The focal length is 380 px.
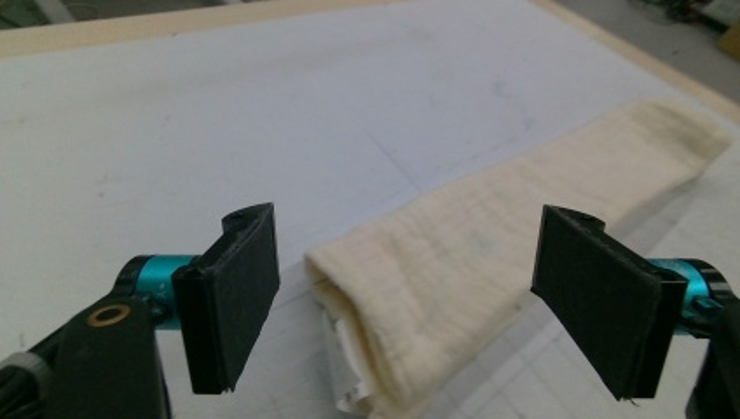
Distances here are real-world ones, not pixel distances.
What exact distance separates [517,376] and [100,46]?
32.4cm

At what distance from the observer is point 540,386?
162 mm

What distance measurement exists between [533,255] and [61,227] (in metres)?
0.22

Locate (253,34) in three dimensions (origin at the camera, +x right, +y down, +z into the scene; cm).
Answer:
(-9.2, -13.9, 29.9)

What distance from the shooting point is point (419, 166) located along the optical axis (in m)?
0.24

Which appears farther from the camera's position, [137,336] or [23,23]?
[23,23]

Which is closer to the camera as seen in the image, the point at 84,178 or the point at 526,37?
the point at 84,178

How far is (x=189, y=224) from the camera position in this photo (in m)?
0.18

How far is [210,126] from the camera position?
0.23 m

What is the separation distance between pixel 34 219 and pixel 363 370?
0.16 metres

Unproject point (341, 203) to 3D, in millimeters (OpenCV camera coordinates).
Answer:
(-16, -3, 207)

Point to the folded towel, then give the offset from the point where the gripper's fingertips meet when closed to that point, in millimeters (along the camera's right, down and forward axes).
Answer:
(489, 262), offset (45, 17, 61)

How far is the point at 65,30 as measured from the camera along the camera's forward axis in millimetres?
284

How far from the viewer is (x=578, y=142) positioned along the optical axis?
251 millimetres

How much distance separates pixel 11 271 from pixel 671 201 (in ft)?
1.21

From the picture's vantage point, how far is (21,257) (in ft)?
0.52

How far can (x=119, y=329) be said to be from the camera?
64mm

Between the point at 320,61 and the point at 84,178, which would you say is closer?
the point at 84,178
